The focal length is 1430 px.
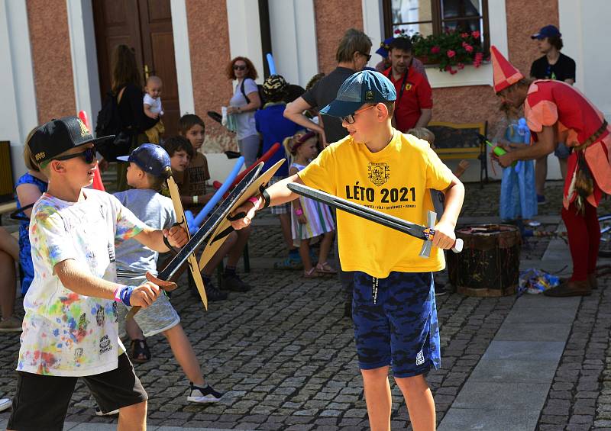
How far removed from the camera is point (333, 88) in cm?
947

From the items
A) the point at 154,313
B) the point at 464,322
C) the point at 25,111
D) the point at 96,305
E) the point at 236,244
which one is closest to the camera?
the point at 96,305

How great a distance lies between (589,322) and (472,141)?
925 centimetres

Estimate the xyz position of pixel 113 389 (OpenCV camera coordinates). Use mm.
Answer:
(-721, 653, 5361)

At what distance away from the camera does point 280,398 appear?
7.44 meters

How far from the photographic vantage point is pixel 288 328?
9.59 meters

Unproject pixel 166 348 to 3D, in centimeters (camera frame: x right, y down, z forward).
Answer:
(-88, 85, 907)

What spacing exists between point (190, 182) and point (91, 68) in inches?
453

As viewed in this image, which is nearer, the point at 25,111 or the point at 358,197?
the point at 358,197

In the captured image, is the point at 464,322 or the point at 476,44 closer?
the point at 464,322

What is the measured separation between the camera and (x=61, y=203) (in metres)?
5.18

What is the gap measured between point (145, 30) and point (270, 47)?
9.06 ft

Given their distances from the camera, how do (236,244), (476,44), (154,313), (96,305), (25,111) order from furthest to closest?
1. (25,111)
2. (476,44)
3. (236,244)
4. (154,313)
5. (96,305)

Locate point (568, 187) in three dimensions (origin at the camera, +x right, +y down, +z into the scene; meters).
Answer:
(1.81, -0.19, 9.83)

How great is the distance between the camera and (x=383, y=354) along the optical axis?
566cm

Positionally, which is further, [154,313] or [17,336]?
[17,336]

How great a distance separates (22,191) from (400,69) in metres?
4.34

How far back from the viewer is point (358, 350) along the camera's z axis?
5701mm

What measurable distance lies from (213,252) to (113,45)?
651 inches

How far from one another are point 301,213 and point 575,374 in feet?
14.1

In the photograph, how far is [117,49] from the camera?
12.8 m

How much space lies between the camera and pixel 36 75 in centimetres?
2192

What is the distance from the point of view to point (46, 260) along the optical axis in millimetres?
5050
